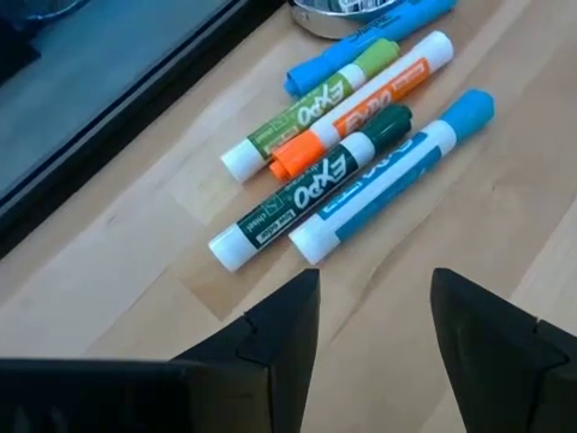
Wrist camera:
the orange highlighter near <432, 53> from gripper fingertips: 0.158 m
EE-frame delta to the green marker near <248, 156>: Left 0.055 m, up 0.017 m and forward 0.108 m
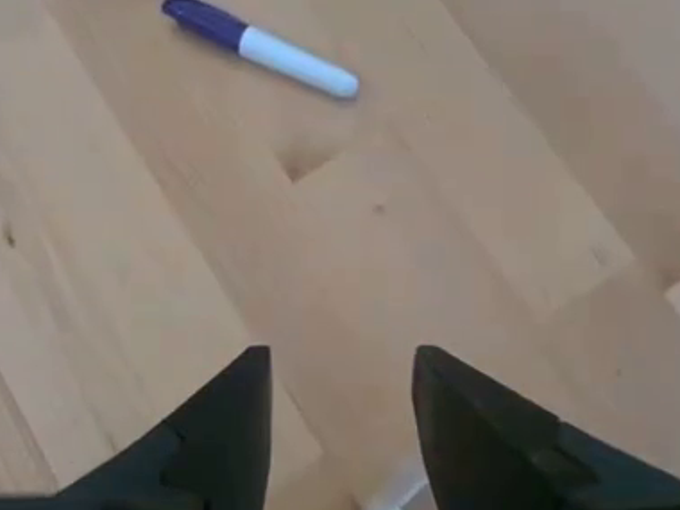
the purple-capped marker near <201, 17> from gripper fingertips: 0.186 m
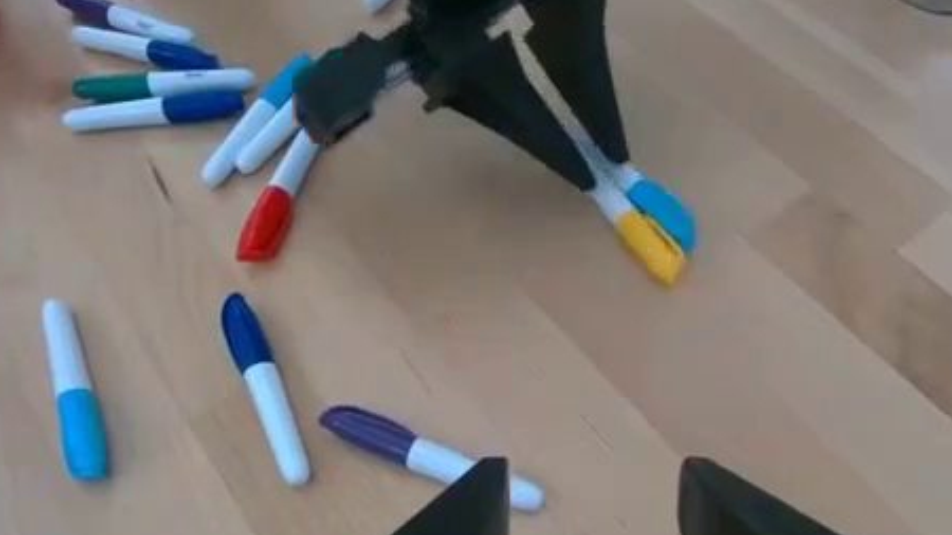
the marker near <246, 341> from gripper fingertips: 0.212 m
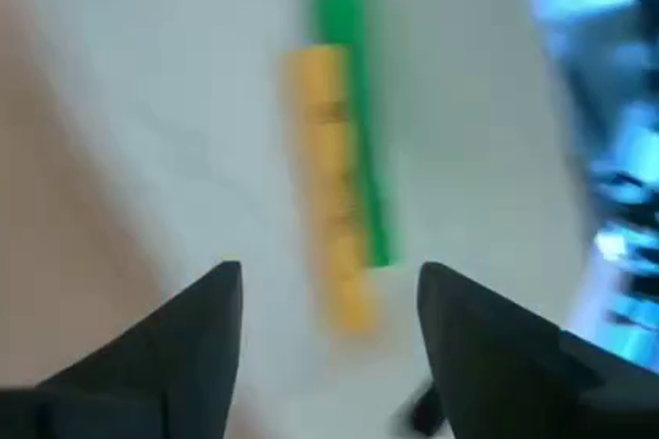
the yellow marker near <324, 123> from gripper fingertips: 0.113 m
